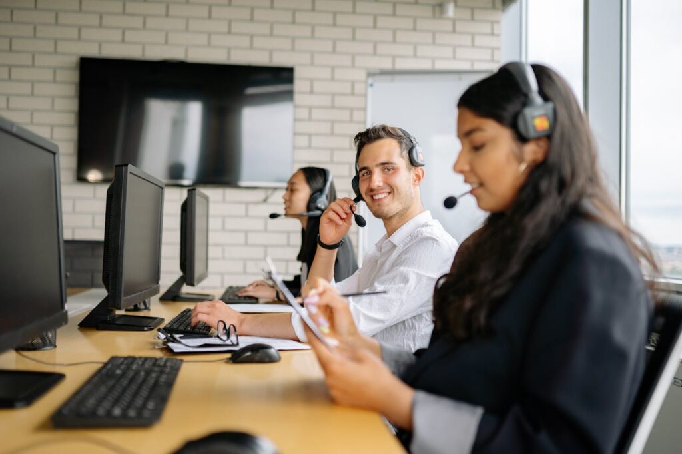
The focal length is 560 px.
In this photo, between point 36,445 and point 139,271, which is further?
point 139,271

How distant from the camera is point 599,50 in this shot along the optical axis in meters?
2.83

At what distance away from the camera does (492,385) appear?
3.01ft

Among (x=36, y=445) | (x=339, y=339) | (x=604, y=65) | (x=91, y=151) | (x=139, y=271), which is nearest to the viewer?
(x=36, y=445)

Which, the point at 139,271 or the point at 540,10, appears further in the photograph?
the point at 540,10

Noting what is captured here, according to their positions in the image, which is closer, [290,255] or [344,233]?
[344,233]

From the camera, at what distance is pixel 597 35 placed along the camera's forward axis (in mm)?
2846

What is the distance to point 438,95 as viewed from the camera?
400 cm

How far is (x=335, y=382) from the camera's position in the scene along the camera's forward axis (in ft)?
3.10

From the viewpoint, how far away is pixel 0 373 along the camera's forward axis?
1069mm

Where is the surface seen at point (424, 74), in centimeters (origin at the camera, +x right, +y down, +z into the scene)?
(60, -109, 401)

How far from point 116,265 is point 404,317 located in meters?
0.81

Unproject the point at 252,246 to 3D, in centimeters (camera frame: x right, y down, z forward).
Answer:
(-60, 13, 383)

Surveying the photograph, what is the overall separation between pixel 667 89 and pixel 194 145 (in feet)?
9.10

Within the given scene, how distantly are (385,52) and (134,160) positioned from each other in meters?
1.88

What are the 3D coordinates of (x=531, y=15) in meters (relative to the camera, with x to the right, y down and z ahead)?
(1.36, -1.51, 4.02)

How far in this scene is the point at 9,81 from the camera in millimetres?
3752

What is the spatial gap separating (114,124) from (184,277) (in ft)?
5.47

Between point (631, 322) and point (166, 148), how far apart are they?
11.3 feet

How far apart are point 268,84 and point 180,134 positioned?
0.68 meters

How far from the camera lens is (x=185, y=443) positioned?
696mm

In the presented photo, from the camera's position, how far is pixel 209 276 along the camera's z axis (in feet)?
12.5

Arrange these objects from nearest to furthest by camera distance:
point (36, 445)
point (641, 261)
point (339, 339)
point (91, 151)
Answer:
point (36, 445), point (641, 261), point (339, 339), point (91, 151)
